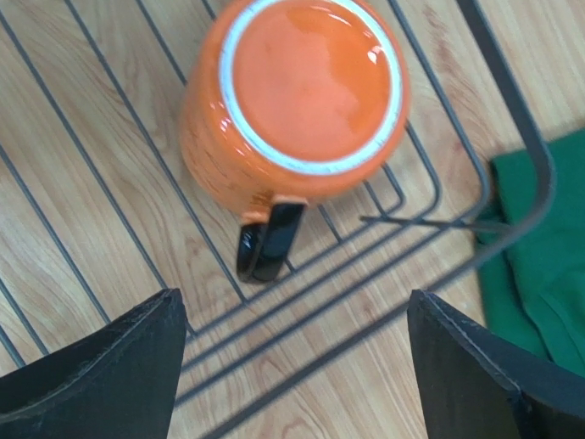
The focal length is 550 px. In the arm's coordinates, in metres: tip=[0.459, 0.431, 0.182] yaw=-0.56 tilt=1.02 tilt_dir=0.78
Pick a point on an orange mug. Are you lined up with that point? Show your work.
Orange mug: at (297, 97)
Going straight down, the gripper lands at: (200, 298)
Error right in the image ≈ 0.016 m
Error up in the image ≈ 0.075 m
Image right, in the arm's axes = (cos(yaw), sin(yaw)) = (cos(-0.56), sin(-0.56)) = (0.847, -0.531)
Image up, in the arm's axes = (-sin(yaw), cos(yaw)) = (0.531, 0.847)
Move = error right × image right + error up × image up = 0.016 × (0.847, -0.531) + 0.075 × (0.531, 0.847) = (0.053, 0.055) m
Target = tip + move = (0.459, 0.431) + (0.053, 0.055) = (0.512, 0.486) m
Distance to move = √(0.053² + 0.055²) = 0.076 m
Lined up (within 0.02 m)? 0.076 ≥ 0.02, so no
